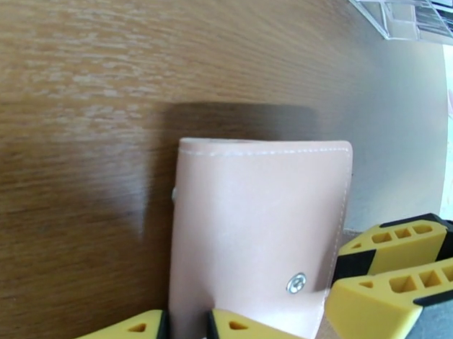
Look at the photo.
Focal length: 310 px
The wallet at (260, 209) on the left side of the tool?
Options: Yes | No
No
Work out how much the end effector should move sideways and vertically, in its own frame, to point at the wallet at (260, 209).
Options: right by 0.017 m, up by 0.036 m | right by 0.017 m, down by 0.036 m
right by 0.017 m, up by 0.036 m
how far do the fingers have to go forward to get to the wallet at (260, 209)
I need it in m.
0.010 m
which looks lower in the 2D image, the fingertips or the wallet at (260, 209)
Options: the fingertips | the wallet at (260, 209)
the fingertips
